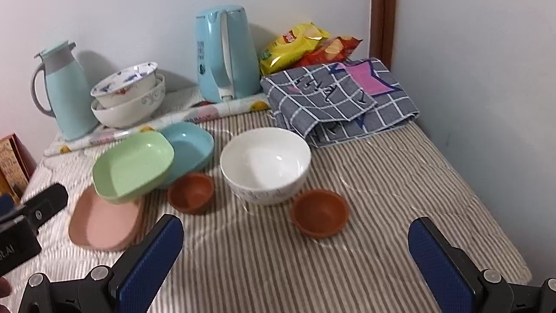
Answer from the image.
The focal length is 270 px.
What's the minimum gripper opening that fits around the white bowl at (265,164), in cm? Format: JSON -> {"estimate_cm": 11.8}
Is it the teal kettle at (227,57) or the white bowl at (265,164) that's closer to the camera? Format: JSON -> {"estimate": "white bowl"}
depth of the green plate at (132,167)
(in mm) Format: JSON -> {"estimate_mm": 378}
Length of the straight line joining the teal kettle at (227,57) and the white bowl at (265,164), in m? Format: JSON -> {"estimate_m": 0.240}
